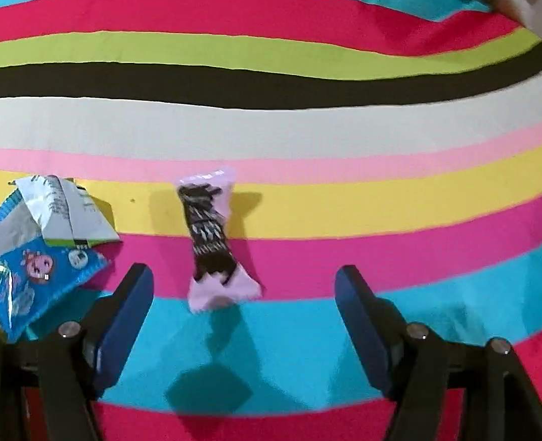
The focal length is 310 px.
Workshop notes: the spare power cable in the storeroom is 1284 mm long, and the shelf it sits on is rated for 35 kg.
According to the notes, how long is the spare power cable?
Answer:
1284 mm
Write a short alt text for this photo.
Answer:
A gripper's two dark fingers reach over a colourful striped cloth with small wrapped items on it.
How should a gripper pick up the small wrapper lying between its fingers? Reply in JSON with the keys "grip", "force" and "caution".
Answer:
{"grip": "pinch it from both sides near the middle", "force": "light", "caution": "avoid catching the cloth underneath"}
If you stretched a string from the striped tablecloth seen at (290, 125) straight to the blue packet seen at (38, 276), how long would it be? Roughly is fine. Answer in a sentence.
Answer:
Measured point to point, the striped tablecloth seen at (290, 125) and the blue packet seen at (38, 276) are 22 cm apart.
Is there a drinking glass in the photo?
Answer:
No, there is no drinking glass in the photo.
